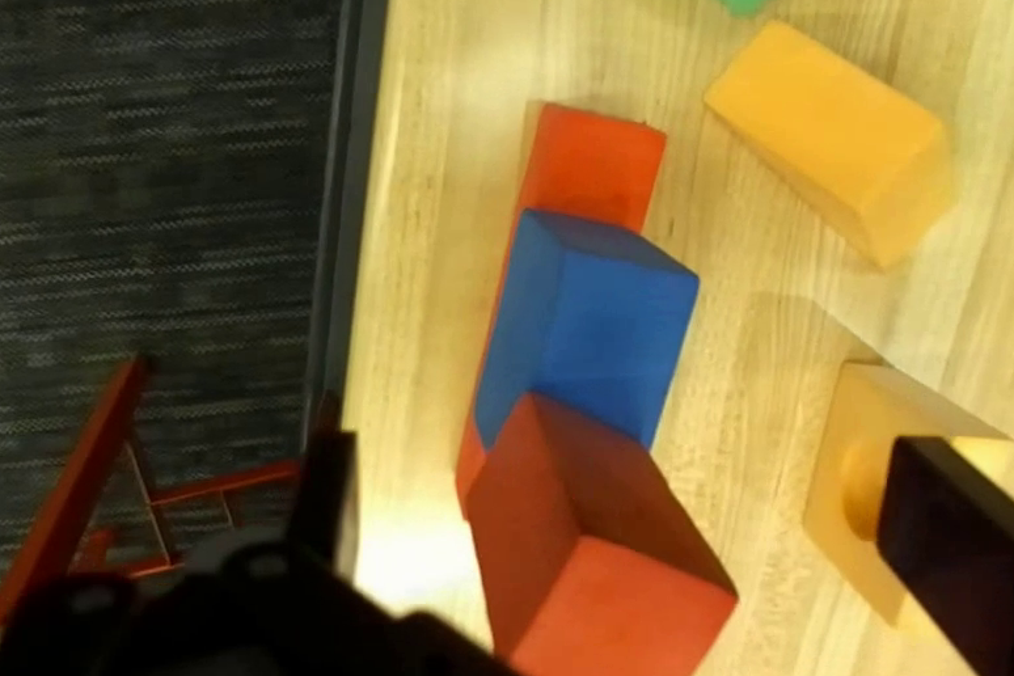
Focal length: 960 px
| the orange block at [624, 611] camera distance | 19 centimeters. |
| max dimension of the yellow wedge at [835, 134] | 10 centimeters. |
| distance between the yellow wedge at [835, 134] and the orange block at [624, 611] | 20 centimeters. |
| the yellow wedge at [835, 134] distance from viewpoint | 31 centimeters. |
